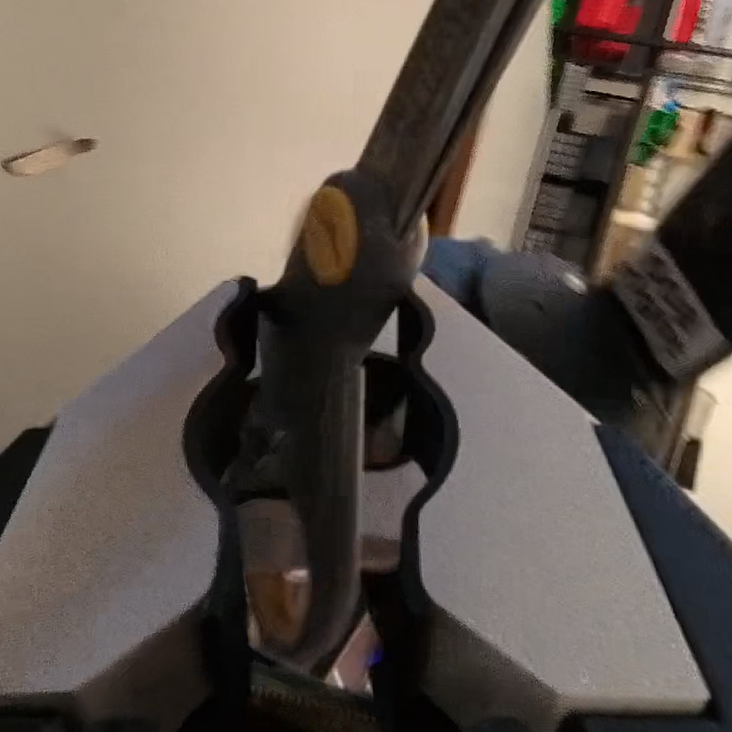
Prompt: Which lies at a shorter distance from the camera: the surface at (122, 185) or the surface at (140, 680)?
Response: The surface at (140, 680) is nearer the lens.

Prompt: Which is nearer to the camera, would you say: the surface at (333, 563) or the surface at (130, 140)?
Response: I'd say the surface at (333, 563).

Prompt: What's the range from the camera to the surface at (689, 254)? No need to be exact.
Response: I'd estimate 20 cm.

